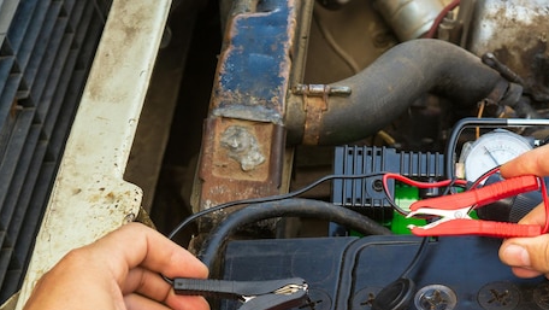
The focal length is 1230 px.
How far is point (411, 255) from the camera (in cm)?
73.8
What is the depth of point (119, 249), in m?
0.66
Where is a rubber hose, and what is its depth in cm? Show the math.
Location: (391, 92)
Edge pixels: (288, 126), (483, 63)
Apparent size = sqrt((483 - 288)^2 + (126 - 63)^2) = 205 px
Actual size ≈ 15.1 cm
Depth = focal length * actual size / apparent size = 1230 * 15.1 / 205 = 90.6 cm
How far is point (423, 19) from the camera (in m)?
1.09
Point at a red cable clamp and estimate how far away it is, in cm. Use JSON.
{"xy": [473, 200], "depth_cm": 71.1}
